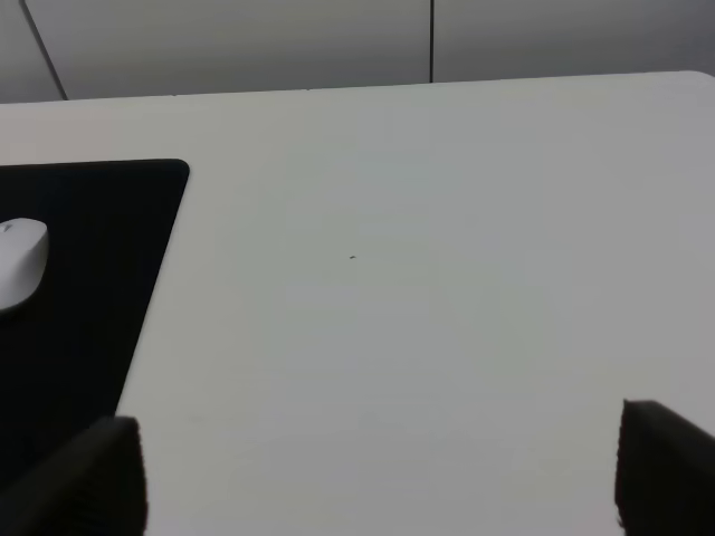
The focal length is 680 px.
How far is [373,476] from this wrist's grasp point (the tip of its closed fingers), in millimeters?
296

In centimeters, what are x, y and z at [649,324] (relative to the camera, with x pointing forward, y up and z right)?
(46.1, -3.7, 19.4)

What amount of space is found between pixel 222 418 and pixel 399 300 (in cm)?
14.6

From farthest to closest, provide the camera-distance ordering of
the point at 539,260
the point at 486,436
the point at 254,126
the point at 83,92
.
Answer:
the point at 83,92 > the point at 254,126 > the point at 539,260 > the point at 486,436

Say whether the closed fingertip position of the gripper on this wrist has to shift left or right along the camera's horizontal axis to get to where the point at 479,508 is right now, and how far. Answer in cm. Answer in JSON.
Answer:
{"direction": "right", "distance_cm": 6.5}

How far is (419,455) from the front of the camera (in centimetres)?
40.9

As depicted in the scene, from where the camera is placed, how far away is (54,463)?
0.10 meters

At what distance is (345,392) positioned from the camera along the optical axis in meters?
0.44

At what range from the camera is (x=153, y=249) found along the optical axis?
535 millimetres

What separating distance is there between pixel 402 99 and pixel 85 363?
0.37 metres

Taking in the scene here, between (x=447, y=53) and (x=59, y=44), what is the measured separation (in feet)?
1.32

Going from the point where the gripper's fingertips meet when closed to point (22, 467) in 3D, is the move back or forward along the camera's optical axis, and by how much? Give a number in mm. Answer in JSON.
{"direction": "back", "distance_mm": 23}

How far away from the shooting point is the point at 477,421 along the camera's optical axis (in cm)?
42.1

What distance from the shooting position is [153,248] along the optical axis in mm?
536

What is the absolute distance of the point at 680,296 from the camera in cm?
47.5

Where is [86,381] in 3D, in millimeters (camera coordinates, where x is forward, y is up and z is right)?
(457, -75, -182)

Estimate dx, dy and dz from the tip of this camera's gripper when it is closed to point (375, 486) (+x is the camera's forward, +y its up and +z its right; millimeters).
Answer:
(277, -96, 7)

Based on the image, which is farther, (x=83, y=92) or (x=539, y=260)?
(x=83, y=92)

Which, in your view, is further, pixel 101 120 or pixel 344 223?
pixel 101 120

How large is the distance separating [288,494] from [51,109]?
47.4 centimetres

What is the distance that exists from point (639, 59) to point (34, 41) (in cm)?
63.1

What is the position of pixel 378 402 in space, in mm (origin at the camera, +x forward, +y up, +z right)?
(434, -85, 11)

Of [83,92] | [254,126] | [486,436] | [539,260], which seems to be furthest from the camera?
[83,92]

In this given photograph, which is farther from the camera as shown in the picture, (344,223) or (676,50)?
(676,50)

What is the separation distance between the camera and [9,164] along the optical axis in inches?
24.38

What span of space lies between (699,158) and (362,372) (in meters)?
0.34

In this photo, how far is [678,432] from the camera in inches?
4.39
